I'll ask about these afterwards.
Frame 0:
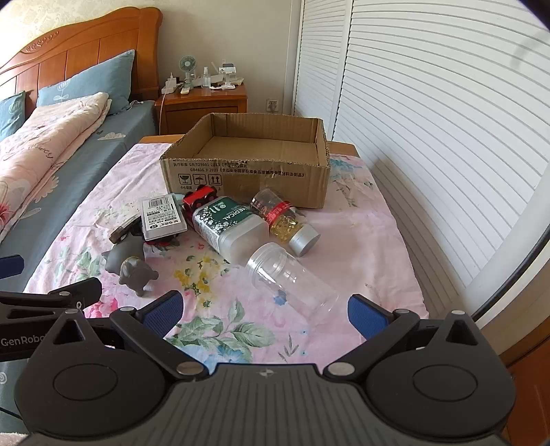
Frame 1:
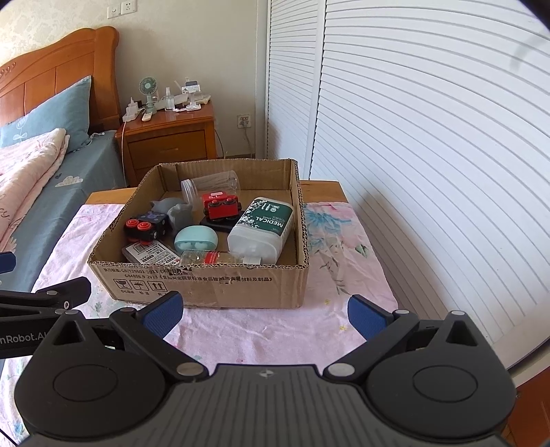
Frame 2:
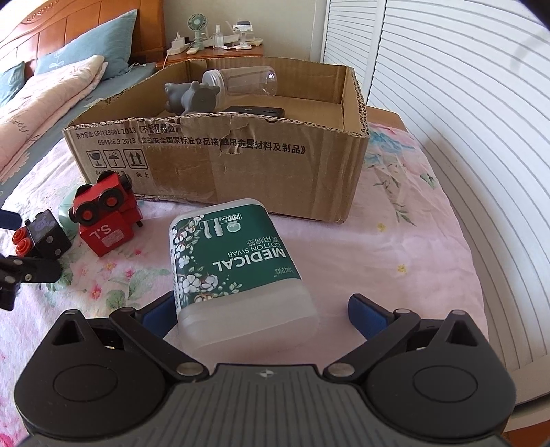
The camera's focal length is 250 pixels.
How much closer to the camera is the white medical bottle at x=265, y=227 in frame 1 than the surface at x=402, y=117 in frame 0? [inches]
7.3 inches
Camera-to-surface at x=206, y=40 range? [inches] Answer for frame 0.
around 46.5 inches
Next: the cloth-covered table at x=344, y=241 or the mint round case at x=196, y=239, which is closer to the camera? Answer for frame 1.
the mint round case
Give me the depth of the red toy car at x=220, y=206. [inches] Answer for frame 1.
around 14.0 inches
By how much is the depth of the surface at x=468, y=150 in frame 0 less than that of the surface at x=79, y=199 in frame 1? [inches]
14.2 inches
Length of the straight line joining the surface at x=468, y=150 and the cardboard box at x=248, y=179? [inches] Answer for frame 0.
around 15.2 inches
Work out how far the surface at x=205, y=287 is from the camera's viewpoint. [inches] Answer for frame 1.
around 10.3 inches
